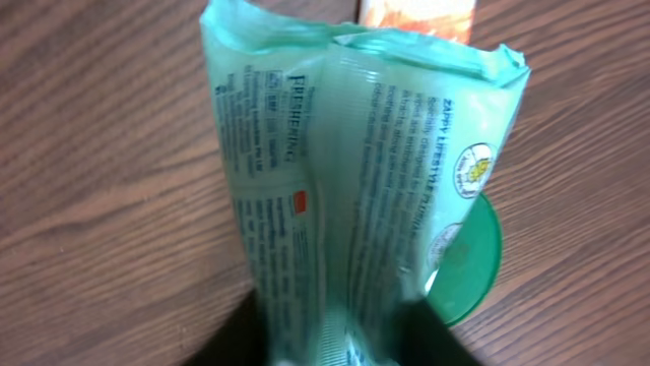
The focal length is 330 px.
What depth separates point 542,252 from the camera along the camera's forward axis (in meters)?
0.214

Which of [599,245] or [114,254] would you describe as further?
[599,245]

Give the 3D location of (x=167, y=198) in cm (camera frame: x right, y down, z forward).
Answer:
(-9.2, 0.9, 19.0)

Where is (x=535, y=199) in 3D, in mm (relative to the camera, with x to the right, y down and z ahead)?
(132, 10, 206)

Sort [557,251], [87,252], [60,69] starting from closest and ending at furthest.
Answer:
[60,69]
[87,252]
[557,251]

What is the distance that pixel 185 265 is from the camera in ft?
0.652

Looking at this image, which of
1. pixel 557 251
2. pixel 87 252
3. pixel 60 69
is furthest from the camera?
pixel 557 251

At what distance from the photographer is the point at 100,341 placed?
20.5 cm

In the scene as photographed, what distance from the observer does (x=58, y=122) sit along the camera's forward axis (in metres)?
0.178

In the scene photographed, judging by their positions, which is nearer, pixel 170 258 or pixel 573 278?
pixel 170 258

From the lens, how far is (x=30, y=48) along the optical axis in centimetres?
17.0

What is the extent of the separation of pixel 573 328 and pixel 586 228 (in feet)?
0.241

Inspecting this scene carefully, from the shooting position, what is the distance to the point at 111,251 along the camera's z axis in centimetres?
19.4

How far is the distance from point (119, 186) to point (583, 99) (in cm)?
27.7

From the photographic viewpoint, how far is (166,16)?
0.562 ft

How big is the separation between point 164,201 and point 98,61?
0.082 metres

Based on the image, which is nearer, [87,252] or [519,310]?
[87,252]

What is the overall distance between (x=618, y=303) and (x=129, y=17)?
352 mm

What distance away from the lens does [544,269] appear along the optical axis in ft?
0.710

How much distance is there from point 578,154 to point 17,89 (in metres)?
0.322

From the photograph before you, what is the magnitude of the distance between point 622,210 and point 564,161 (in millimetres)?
55

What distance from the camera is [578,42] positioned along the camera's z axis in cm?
18.8

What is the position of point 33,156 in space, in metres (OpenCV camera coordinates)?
(-0.162, -0.015, 0.180)
